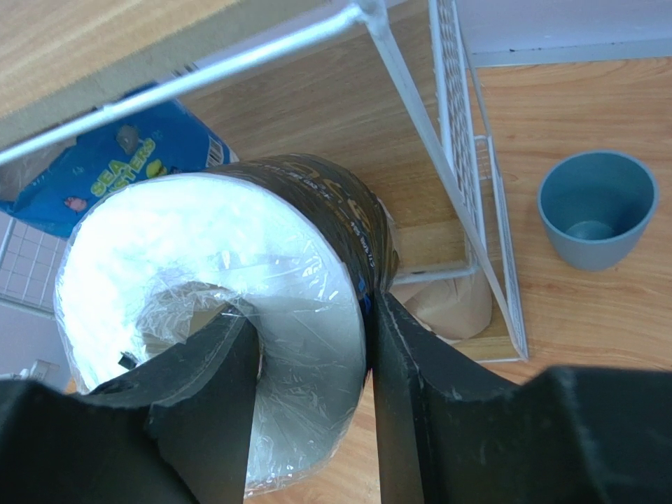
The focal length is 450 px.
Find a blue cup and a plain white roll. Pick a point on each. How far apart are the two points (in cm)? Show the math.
Blue cup: at (596, 200), depth ≈ 39.4 cm
Plain white roll: at (189, 229), depth ≈ 12.9 cm
Difference in the image plane ≈ 28.7 cm
Depth difference = 39.4 - 12.9 = 26.5 cm
Straight-line distance = √(difference in the image plane² + depth difference²) = √(28.7² + 26.5²) = 39.1 cm
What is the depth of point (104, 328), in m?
0.14
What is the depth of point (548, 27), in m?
0.50
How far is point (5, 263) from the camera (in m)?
0.31
